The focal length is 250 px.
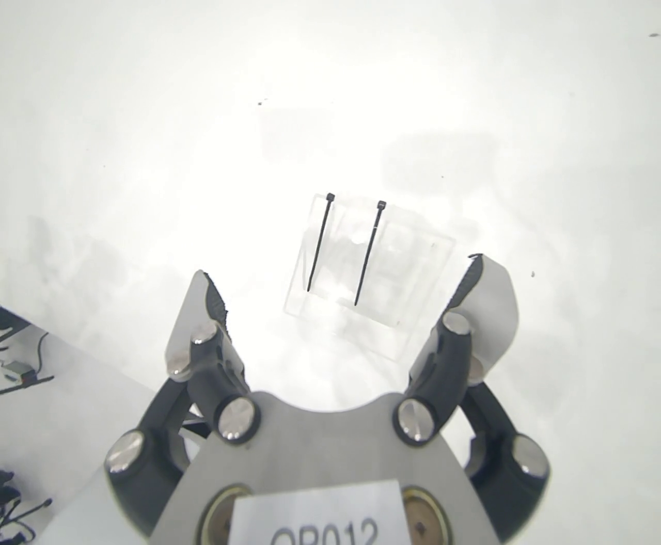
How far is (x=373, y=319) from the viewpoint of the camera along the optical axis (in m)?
0.203

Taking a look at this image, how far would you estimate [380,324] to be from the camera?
202 millimetres

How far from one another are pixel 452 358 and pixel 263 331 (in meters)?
0.206

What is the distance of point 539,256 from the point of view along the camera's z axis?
0.160m

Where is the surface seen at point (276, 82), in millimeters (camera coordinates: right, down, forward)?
(-44, -138, 180)

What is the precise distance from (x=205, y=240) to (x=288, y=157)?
12.1cm

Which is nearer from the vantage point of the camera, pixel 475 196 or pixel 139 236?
pixel 475 196

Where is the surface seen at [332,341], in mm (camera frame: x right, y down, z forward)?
(0, 75, 218)

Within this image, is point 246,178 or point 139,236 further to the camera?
point 139,236

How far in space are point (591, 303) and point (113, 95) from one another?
1.440 ft

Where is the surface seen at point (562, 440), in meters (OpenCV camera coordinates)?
(0.181, 0.143, 0.183)

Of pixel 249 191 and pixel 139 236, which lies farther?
pixel 139 236

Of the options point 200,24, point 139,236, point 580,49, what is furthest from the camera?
point 139,236

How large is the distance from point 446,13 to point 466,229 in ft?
0.440

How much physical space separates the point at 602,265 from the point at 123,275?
448 mm

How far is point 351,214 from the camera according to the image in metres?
0.189

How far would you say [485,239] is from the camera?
6.57 inches

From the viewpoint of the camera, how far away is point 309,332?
0.731 feet

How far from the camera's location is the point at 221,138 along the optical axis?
204 mm

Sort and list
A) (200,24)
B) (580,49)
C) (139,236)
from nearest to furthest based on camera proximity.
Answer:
(580,49) → (200,24) → (139,236)

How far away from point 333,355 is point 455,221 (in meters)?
0.156

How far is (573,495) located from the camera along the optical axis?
0.614 ft

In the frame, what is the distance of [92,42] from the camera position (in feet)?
0.714
